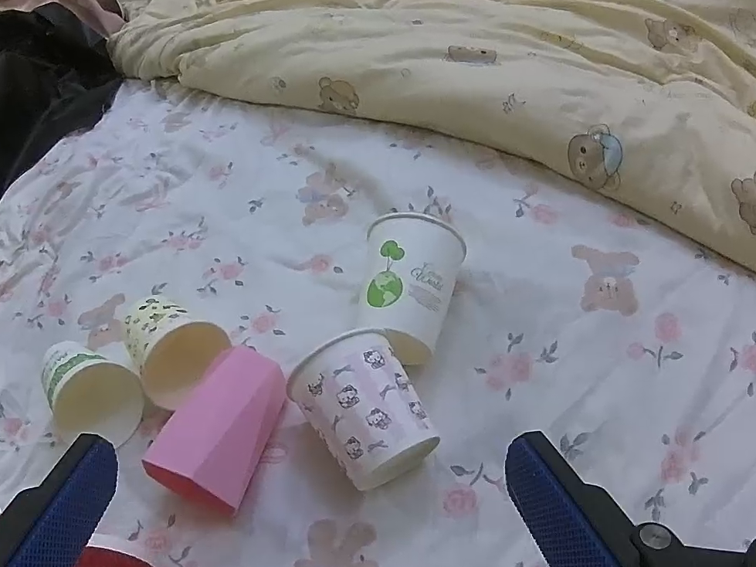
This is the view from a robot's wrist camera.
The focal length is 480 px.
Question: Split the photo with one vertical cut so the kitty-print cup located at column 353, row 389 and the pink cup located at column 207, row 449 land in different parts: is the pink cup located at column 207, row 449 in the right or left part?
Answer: Left.

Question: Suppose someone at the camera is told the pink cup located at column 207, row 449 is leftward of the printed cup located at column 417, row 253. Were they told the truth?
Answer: Yes.

